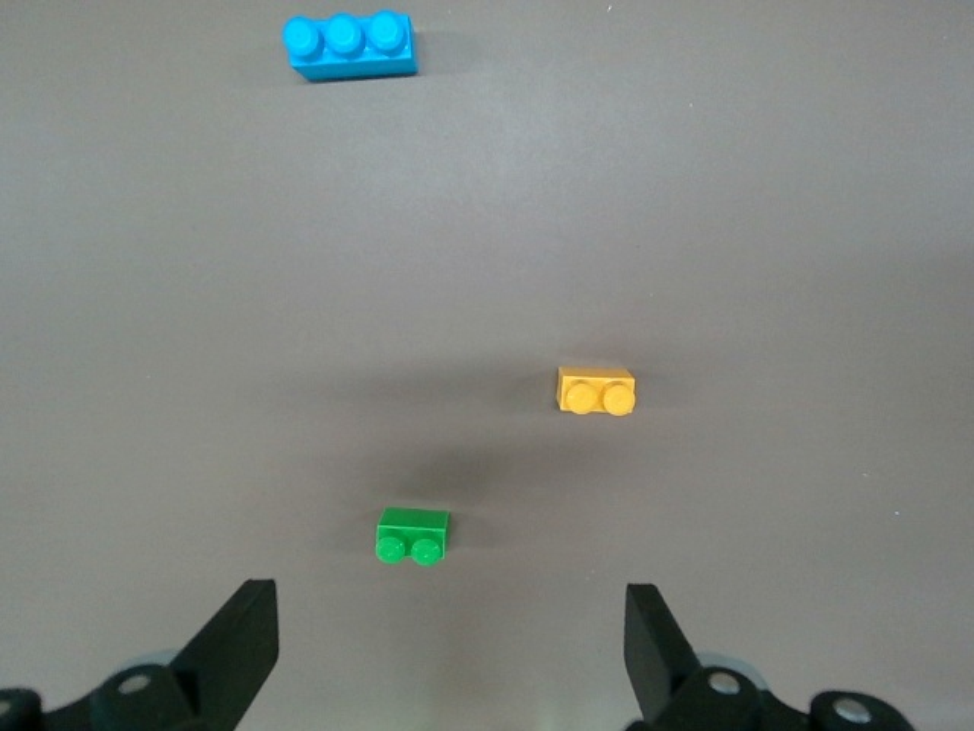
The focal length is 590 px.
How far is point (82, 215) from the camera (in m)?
0.505
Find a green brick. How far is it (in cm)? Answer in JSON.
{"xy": [407, 532], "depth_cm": 53.1}
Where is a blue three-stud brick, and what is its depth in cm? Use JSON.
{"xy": [343, 46], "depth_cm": 43.4}
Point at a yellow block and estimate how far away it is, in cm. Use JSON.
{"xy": [586, 389], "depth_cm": 49.4}
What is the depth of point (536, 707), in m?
0.617
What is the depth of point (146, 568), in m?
0.580
